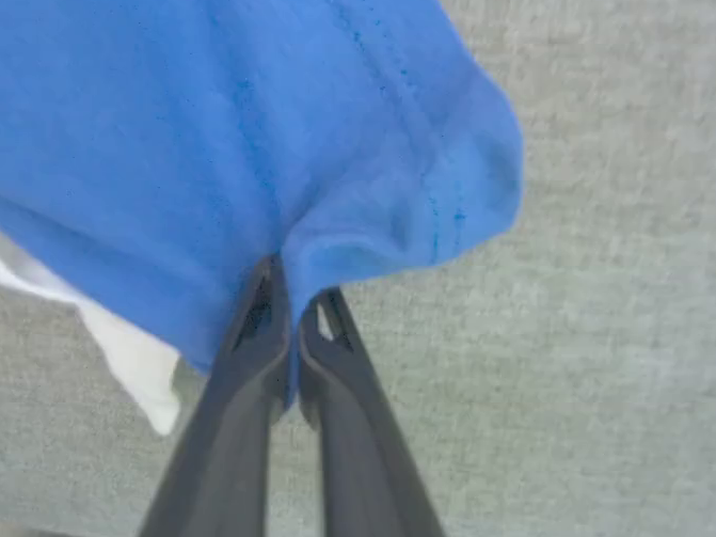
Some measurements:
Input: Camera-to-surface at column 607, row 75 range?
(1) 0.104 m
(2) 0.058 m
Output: 1
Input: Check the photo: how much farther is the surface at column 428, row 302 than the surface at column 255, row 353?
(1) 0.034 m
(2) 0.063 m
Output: 1
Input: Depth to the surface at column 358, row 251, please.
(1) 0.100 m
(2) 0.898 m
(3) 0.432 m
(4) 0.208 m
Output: 1
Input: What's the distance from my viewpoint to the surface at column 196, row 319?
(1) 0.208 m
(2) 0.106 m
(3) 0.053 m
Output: 2
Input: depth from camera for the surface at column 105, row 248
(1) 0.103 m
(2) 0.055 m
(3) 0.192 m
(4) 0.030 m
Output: 1
